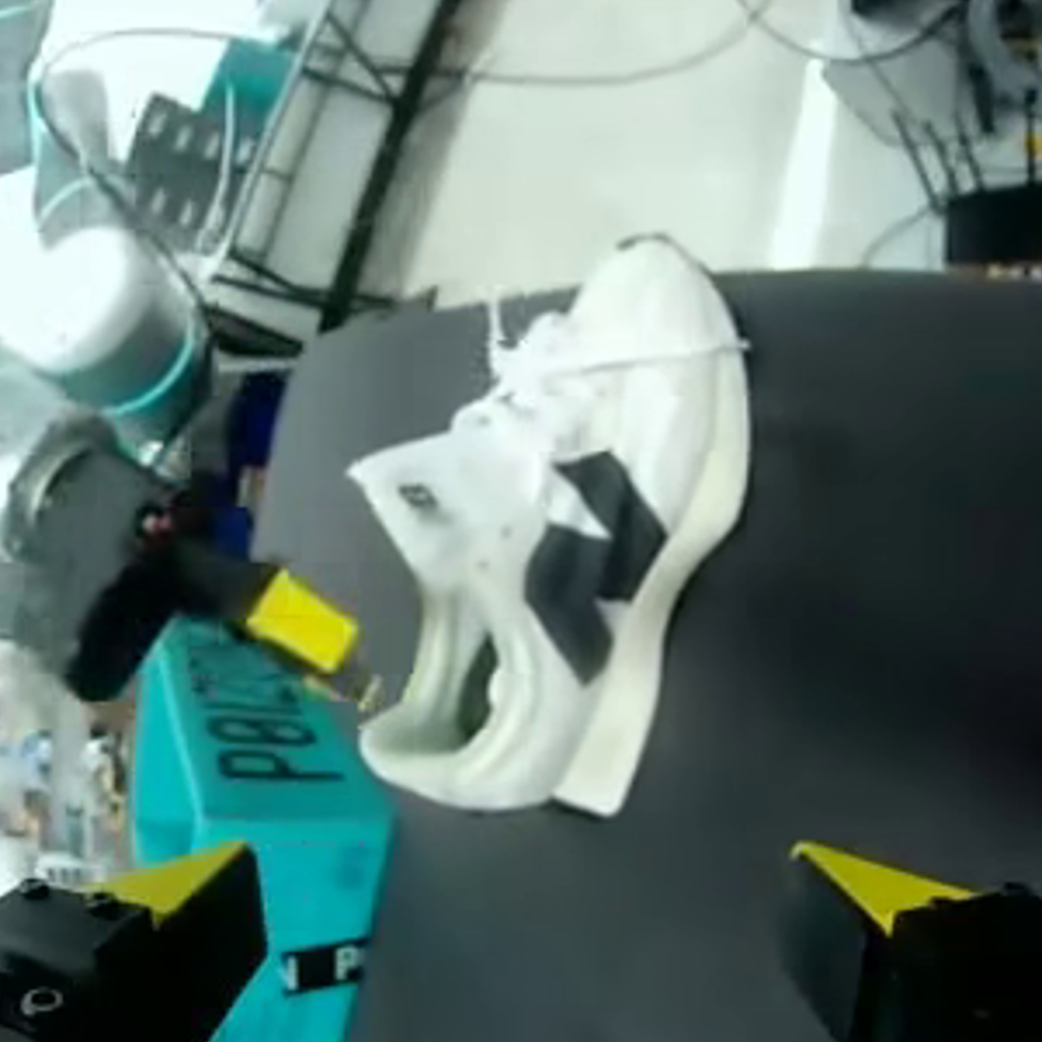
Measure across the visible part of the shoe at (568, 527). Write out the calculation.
True span ≈ 14.8 cm
Edges: (380, 452), (690, 576)
Span in the image = sqrt((690 - 380)^2 + (576 - 452)^2) = 334 px
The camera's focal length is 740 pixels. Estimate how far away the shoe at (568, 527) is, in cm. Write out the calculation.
Depth = focal length * true span / span in the image = 740 * 14.8 / 334 = 32.8 cm
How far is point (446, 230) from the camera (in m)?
2.473
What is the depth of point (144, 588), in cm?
31.6
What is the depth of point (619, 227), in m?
1.672
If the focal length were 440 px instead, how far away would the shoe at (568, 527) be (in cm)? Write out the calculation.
Depth = focal length * true span / span in the image = 440 * 14.8 / 334 = 19.5 cm
